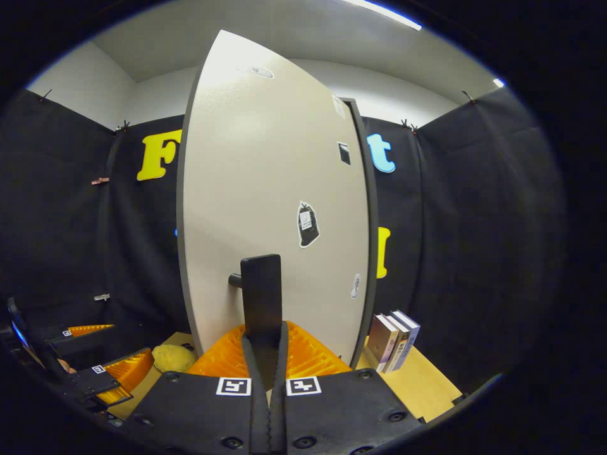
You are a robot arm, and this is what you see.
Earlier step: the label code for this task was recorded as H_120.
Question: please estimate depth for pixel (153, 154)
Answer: That's 74.5 cm.

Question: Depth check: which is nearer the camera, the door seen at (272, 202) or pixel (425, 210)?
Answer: Should be the door seen at (272, 202).

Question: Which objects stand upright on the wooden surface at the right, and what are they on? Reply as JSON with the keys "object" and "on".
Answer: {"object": "books", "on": "wooden surface"}

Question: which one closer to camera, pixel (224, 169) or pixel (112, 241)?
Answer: Pixel (224, 169) sits closer.

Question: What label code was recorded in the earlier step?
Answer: H_120

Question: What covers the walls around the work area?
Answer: Black fabric curtains

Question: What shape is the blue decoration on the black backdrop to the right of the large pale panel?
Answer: It is shaped like a lowercase letter t.

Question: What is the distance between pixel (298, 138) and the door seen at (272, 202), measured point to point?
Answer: I'd say 9.8 cm.

